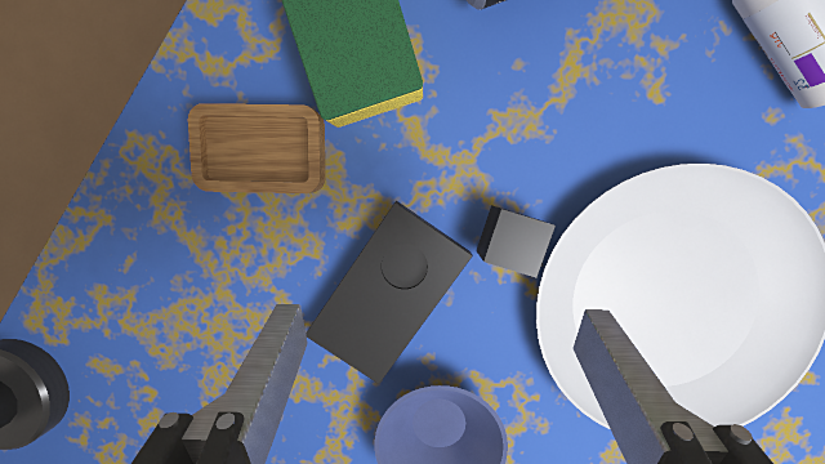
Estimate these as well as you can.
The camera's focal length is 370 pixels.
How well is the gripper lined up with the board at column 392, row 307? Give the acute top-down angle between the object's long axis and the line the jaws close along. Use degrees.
56
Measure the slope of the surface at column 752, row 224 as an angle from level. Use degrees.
26
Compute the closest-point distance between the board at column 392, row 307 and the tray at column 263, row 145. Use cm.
5.3
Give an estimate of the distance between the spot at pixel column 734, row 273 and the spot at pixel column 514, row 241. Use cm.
18.4
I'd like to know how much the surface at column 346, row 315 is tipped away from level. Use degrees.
0
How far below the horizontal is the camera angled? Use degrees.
82
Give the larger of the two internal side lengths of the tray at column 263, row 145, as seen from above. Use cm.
7.9
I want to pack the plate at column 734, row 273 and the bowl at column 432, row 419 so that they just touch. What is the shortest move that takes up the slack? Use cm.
5.0
